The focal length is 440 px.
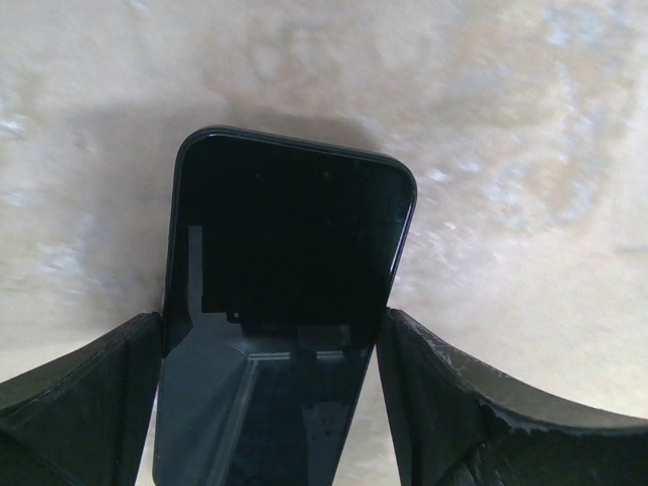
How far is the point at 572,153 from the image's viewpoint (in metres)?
0.158

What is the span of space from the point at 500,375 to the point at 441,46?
96 millimetres

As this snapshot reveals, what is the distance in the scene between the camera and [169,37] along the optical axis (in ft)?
0.378

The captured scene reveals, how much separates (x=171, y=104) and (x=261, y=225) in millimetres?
43

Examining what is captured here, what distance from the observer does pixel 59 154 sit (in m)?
0.120

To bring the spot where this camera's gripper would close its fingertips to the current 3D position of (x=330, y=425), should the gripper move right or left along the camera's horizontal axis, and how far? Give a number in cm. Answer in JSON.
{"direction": "right", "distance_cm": 2.0}

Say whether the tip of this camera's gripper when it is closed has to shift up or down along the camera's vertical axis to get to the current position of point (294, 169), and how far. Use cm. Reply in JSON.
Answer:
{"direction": "up", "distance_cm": 4.7}

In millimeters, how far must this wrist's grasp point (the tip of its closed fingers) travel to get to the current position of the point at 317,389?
29

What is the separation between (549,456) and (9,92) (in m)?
0.142

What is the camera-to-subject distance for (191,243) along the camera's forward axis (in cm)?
12.4

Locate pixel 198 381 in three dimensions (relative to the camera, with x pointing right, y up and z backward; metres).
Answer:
(-0.042, -0.046, -0.142)

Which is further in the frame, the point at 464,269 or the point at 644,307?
the point at 644,307

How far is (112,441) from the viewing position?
0.098 m

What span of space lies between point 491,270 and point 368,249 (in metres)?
0.062

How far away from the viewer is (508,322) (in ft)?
0.597

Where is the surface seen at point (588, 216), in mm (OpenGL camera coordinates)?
(100, 10, -170)

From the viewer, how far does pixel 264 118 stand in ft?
0.424

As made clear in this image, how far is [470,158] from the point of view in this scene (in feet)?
0.490

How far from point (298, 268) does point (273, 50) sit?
0.209 feet

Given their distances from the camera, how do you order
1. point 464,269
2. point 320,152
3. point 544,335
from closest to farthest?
1. point 320,152
2. point 464,269
3. point 544,335

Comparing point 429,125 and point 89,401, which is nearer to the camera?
point 89,401

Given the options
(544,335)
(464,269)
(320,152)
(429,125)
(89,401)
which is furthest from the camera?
(544,335)

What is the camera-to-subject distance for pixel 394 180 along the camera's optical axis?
0.128 metres

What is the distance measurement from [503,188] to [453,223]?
0.069 ft

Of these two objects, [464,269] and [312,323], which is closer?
[312,323]

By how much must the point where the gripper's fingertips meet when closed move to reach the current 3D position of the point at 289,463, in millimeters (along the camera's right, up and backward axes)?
(4, -57, -15)

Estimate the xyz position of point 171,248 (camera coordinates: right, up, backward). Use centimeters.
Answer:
(-4.5, -0.2, -12.5)
